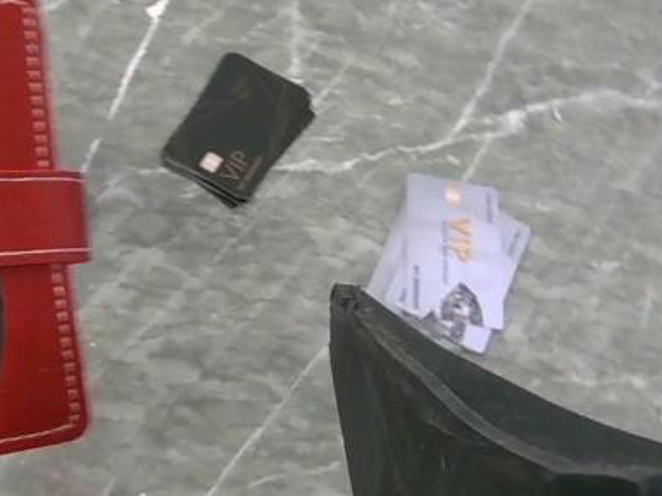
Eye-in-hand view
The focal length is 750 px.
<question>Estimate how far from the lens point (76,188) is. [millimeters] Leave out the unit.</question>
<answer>169</answer>
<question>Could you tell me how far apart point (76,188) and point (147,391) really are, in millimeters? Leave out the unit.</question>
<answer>214</answer>
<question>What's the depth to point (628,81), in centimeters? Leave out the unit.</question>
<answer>53.3</answer>
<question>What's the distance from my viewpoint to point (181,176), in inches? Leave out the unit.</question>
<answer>16.2</answer>
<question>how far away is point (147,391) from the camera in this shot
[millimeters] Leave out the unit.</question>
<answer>363</answer>
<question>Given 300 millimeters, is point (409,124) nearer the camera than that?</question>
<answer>no</answer>
